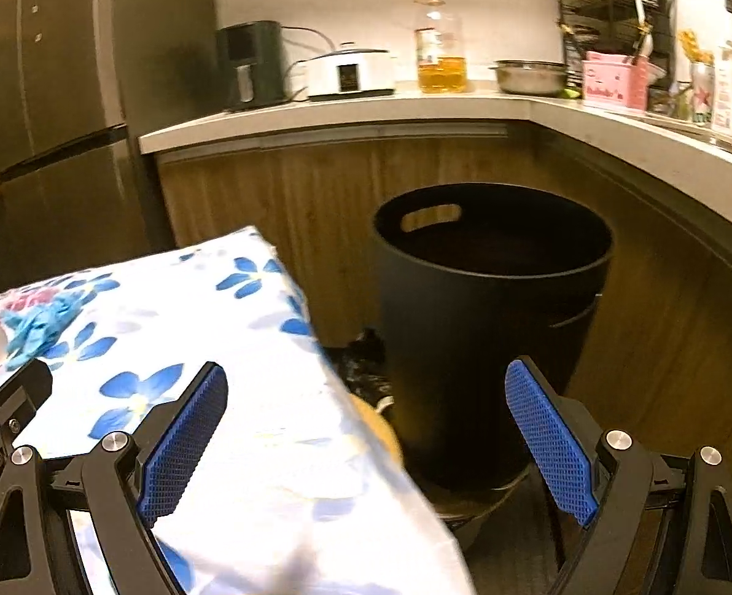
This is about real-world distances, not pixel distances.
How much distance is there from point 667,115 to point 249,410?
3.955ft

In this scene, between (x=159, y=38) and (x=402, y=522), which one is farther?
(x=159, y=38)

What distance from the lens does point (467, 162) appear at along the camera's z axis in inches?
31.51

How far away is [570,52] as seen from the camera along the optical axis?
3.317 feet

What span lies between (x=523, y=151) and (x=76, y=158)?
45.18 inches

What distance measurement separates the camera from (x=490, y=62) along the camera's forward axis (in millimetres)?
1103

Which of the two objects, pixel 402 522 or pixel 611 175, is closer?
pixel 402 522

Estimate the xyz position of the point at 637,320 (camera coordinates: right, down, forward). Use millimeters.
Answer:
(353, 38, 395)

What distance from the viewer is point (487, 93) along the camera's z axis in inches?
41.17

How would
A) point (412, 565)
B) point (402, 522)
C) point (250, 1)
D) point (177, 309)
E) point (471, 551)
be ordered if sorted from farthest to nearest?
point (250, 1) > point (471, 551) > point (177, 309) > point (402, 522) > point (412, 565)

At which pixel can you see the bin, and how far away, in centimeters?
[489, 316], 24.5 centimeters

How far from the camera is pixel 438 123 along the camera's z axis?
76.0 cm

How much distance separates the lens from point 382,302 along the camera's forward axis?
33.9 centimetres

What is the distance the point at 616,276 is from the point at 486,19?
1.117m

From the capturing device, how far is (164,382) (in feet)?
0.881

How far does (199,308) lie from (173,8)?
1097 millimetres

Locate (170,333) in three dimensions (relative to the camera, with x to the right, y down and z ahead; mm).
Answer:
(-189, 38, 328)

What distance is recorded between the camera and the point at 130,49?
26.76 inches
